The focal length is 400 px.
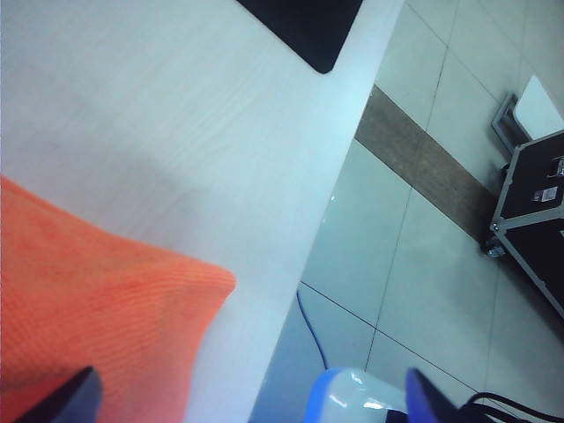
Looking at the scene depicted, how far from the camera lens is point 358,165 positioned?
4.782ft

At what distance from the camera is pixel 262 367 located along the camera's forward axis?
0.281 m

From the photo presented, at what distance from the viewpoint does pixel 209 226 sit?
0.924ft

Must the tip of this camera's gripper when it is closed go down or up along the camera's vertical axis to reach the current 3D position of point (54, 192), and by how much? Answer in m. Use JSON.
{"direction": "up", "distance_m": 0.049}

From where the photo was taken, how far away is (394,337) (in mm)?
1365

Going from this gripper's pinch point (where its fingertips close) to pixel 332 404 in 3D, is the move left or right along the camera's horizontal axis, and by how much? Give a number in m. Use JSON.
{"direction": "right", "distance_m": 0.042}

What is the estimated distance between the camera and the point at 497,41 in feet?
7.654

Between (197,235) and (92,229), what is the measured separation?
0.067m

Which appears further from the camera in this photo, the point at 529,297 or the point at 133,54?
the point at 529,297

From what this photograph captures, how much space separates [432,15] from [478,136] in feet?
2.091

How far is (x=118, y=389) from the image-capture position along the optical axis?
194 mm

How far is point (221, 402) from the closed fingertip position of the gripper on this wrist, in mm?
189

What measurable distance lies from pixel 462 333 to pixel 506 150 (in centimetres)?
106.5

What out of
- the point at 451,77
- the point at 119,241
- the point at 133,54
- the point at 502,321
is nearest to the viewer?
the point at 119,241

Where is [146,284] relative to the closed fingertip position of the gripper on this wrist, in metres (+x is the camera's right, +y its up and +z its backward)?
(-0.066, 0.000, -0.117)

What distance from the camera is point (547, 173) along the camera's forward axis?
1.666m

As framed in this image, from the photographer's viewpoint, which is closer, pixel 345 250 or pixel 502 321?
pixel 345 250

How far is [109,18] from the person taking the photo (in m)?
0.275

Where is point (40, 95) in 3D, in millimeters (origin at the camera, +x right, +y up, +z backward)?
(-149, 70, -240)

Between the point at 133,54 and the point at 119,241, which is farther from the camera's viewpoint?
the point at 133,54

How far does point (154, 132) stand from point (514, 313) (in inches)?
77.01

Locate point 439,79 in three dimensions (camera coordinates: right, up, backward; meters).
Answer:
(0.703, 0.624, -1.887)

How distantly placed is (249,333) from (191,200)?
102 millimetres

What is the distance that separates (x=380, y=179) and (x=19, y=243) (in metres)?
1.397

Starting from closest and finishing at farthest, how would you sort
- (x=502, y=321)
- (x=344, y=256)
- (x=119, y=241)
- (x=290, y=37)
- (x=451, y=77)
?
(x=119, y=241)
(x=290, y=37)
(x=344, y=256)
(x=502, y=321)
(x=451, y=77)

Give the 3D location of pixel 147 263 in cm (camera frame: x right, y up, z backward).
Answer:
(-8.0, -2.8, -22.5)

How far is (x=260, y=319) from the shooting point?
0.289 meters
